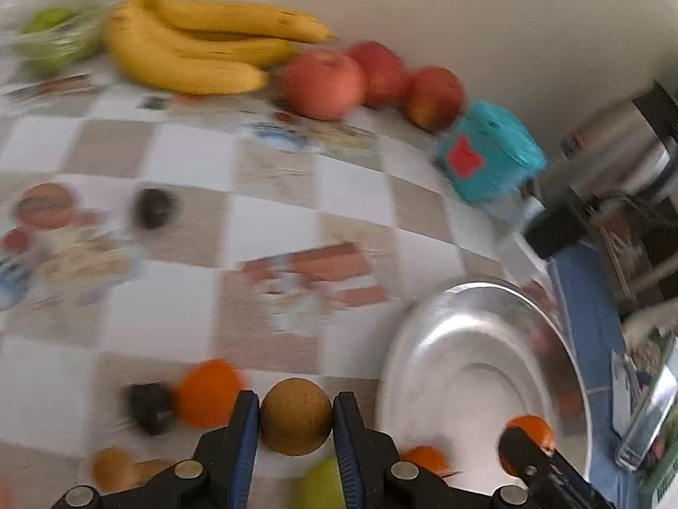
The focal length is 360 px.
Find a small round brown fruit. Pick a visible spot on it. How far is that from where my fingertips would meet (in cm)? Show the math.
Where the fingertips would meet: at (290, 400), depth ≈ 13.1 cm
Small round brown fruit: at (296, 416), depth ≈ 11.3 cm
Ahead = object depth − fingertip depth = 11.3 − 13.1 = -1.8 cm
Right of the fingertips ≈ 0.2 cm
Down from the fingertips ≈ 0.1 cm
Total distance = √(ahead² + right² + down²) = √((-1.8)² + 0.2² + 0.1²) = 1.8 cm
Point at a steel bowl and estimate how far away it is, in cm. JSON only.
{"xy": [433, 338], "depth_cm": 24.5}
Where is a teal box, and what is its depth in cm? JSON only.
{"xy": [490, 158], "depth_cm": 28.3}
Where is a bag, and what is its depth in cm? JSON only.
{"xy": [54, 36], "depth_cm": 20.3}
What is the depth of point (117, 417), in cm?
17.2
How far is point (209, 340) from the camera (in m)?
0.205
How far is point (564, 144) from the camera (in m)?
0.341
